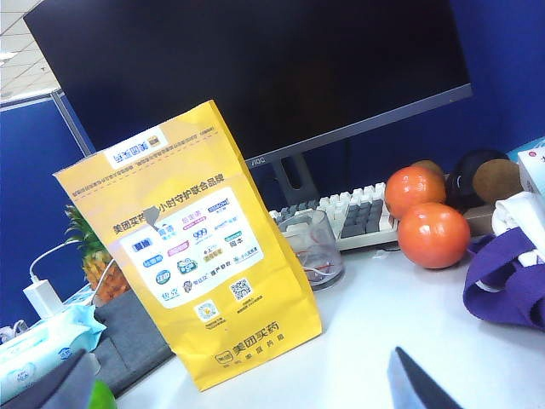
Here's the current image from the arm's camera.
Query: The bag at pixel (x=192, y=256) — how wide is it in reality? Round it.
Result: Maybe 15 cm.
